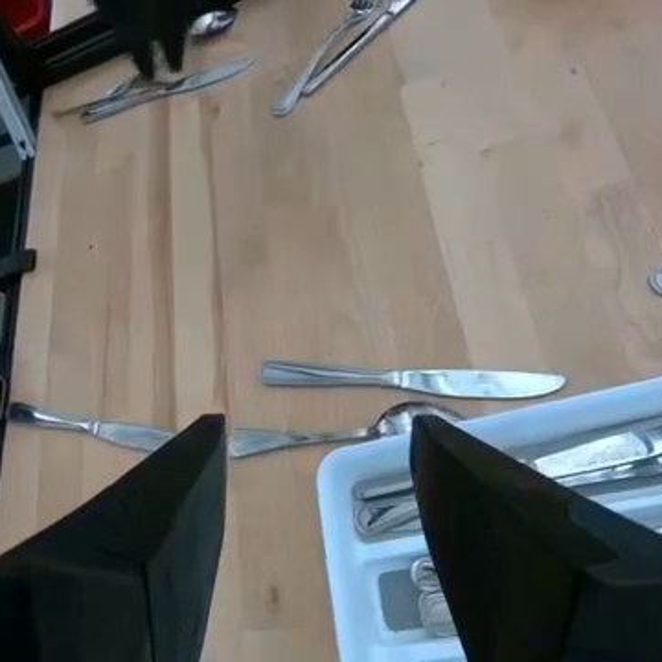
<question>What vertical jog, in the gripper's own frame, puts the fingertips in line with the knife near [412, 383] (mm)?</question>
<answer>The up/down offset of the knife near [412, 383] from the tool axis, in the gripper frame, is 126 mm down.</answer>
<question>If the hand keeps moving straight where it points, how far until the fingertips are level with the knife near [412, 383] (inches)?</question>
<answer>11.3 in from the fingertips.</answer>
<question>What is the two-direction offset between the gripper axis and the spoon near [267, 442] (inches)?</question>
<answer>It's 0.4 in to the left and 7.0 in down.</answer>
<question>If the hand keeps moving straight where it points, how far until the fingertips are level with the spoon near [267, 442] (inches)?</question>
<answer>11.6 in from the fingertips.</answer>
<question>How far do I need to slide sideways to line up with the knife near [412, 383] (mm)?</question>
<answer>Estimate: 94 mm to the right.</answer>
